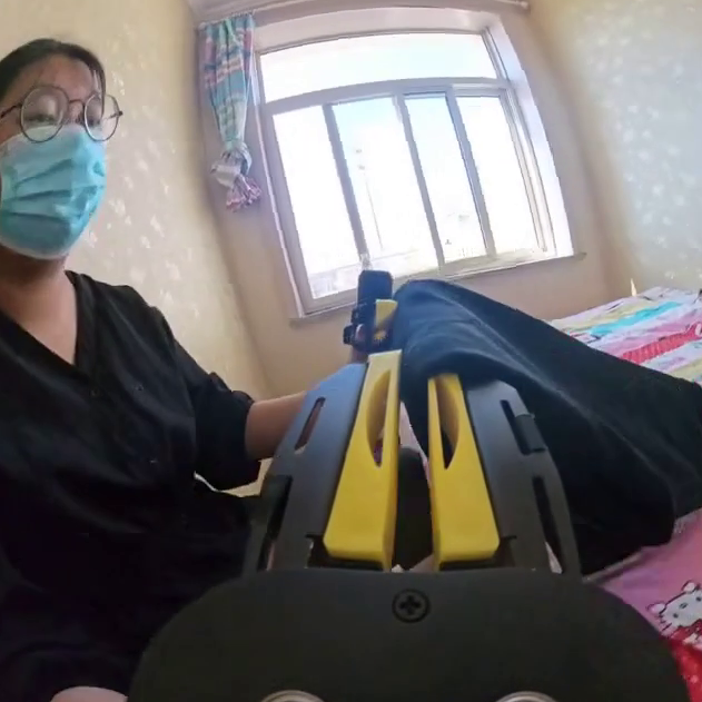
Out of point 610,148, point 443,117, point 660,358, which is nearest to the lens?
point 660,358

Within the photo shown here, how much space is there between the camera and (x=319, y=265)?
1.986m

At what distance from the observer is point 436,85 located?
1.707 meters

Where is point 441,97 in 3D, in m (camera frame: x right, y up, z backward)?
(0.556, 1.839, -1.752)

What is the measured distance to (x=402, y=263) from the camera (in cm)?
197.2

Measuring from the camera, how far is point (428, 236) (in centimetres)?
193.9

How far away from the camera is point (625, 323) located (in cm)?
99.2

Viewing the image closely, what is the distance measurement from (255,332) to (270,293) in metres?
0.255

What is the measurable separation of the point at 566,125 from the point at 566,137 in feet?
0.357

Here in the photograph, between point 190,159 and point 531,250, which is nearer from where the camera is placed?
point 190,159

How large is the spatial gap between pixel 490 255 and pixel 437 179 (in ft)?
2.080

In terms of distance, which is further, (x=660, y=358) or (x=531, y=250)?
(x=531, y=250)

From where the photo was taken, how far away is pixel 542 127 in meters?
1.557

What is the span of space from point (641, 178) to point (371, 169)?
1735 millimetres

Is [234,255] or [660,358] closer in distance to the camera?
[660,358]

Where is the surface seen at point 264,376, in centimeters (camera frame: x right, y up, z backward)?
(-55.4, -15.8, -195.7)

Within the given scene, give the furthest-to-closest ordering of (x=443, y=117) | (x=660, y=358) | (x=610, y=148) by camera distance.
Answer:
(x=443, y=117) > (x=610, y=148) > (x=660, y=358)

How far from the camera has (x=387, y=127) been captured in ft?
5.926

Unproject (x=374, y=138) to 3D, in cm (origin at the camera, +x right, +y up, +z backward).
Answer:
(10.2, 142.5, -182.5)

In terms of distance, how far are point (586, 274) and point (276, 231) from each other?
6.797ft

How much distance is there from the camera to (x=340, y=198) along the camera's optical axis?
1905 mm

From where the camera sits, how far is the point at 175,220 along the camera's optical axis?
1.262 meters

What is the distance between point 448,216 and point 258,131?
136.8cm
